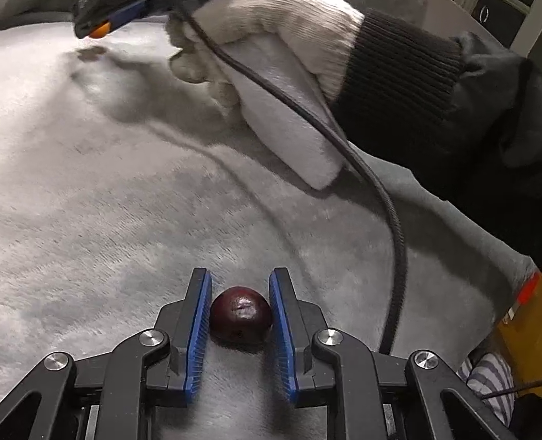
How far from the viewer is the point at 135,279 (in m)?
0.122

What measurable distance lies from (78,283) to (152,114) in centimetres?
12.9

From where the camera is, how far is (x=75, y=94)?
0.182m

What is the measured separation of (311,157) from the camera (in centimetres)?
17.7

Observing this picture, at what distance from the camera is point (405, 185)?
0.780 ft

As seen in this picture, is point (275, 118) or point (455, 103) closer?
point (455, 103)

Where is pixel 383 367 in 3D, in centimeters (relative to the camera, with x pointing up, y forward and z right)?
(-4.1, 7.8, 3.2)

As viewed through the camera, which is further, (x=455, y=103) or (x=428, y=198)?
(x=428, y=198)

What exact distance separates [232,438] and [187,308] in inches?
2.12

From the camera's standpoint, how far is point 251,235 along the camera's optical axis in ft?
0.515

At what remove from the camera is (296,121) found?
0.167m

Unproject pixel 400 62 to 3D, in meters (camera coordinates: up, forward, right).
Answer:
(0.077, 0.135, 0.067)

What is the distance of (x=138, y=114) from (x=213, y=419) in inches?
7.23

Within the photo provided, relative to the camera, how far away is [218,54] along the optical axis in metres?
0.152

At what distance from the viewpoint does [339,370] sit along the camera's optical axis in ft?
0.234

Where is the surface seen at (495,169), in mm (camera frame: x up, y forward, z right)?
(24, 138, 121)

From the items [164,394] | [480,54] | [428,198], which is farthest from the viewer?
[428,198]

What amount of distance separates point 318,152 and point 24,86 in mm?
219

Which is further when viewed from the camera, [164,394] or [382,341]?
[382,341]

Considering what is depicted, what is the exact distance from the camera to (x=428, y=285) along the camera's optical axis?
0.178 metres

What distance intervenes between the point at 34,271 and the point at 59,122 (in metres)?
0.107

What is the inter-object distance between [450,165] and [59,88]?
26.3cm

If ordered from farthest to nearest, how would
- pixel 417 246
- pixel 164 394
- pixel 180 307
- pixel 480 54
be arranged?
pixel 417 246, pixel 480 54, pixel 180 307, pixel 164 394
